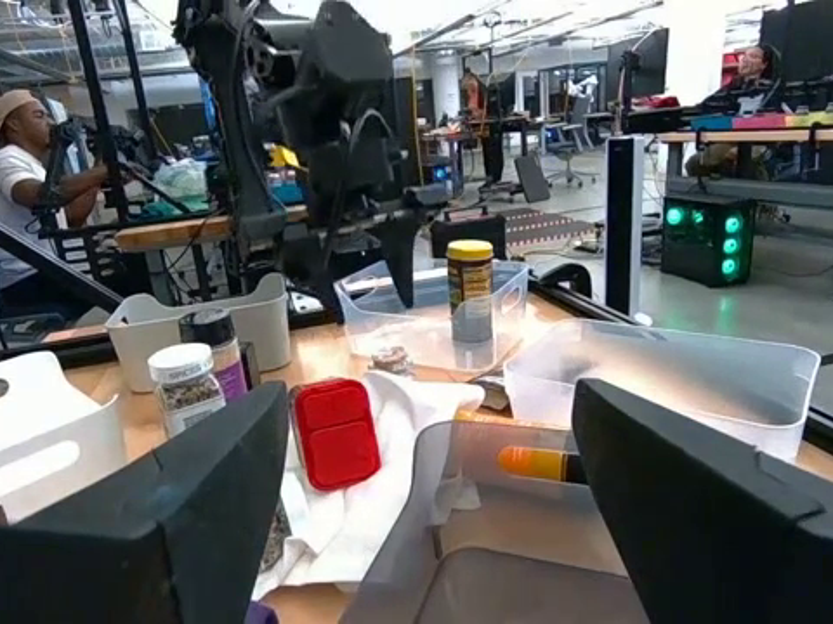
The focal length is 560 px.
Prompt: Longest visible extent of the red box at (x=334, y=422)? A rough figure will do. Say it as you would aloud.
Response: sixty-nine millimetres

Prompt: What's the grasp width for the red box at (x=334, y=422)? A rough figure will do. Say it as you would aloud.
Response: forty-nine millimetres

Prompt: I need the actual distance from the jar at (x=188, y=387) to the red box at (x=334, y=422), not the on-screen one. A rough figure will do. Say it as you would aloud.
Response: one hundred fifteen millimetres

